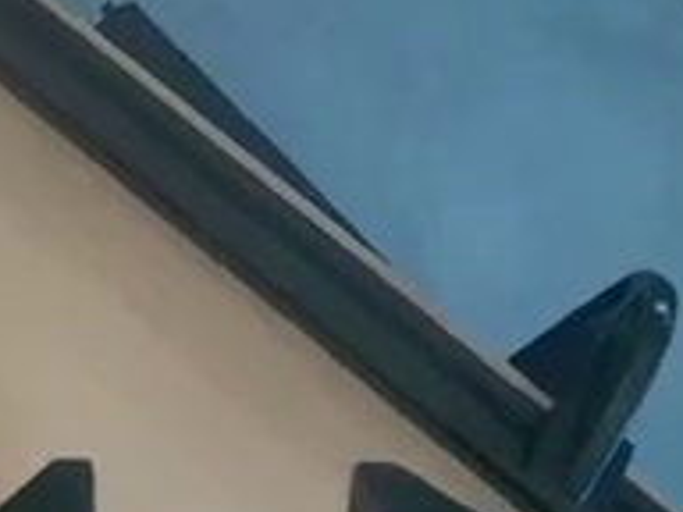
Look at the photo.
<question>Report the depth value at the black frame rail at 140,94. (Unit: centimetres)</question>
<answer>Around 34.0 cm.</answer>
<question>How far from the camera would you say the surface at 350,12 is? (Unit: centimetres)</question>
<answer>Around 146.9 cm.</answer>
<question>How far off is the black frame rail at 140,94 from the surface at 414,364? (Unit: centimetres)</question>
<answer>Around 11.2 cm.</answer>
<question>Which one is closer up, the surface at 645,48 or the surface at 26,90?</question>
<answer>The surface at 26,90.</answer>
